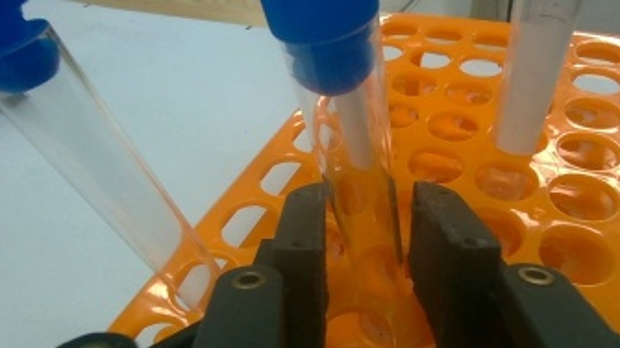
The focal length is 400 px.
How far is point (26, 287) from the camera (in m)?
0.18
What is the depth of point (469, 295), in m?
0.07
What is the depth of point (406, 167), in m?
0.13
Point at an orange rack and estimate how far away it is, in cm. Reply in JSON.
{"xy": [559, 202], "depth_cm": 12.3}
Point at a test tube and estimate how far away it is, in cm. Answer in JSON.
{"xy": [12, 54], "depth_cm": 6.0}
